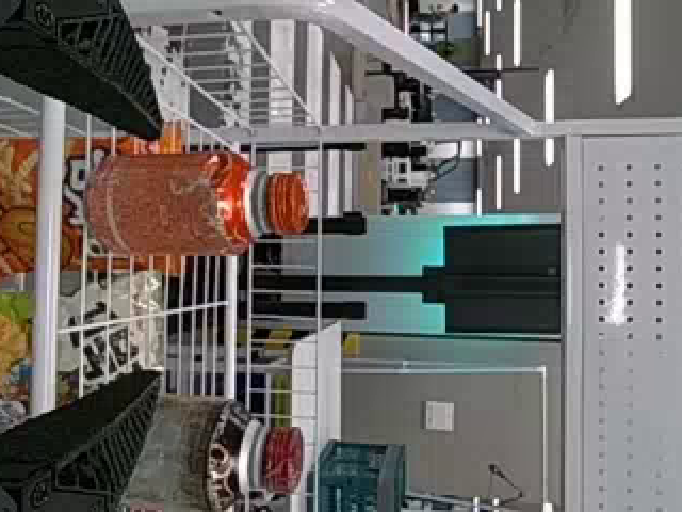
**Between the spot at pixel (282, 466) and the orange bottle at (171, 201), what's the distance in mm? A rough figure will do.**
169

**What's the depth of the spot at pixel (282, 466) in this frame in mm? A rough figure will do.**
274

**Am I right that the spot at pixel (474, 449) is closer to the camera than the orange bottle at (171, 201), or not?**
no

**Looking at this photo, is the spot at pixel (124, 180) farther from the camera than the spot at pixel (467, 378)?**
no

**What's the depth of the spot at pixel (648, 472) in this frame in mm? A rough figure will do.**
424

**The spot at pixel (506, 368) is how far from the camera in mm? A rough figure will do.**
2015

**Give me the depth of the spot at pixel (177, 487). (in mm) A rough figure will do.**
275

